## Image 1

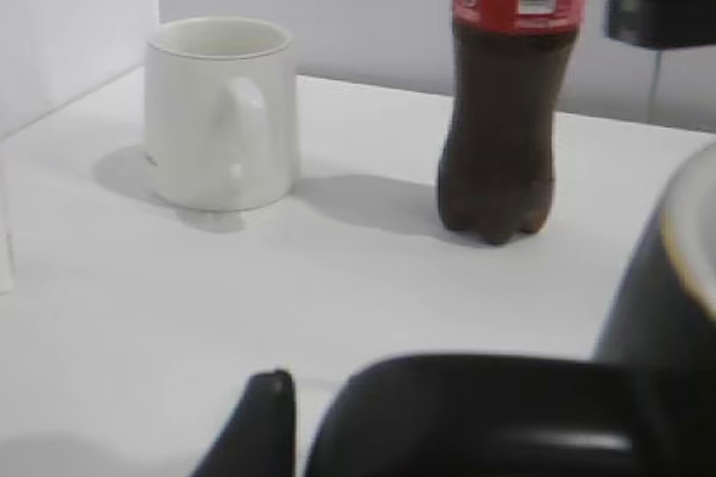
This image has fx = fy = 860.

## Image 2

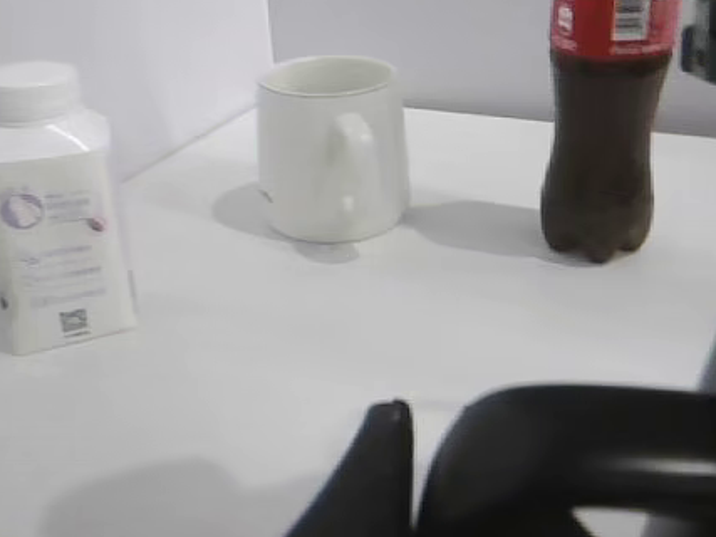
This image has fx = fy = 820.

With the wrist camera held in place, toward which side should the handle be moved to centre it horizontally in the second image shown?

left

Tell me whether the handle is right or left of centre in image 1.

right

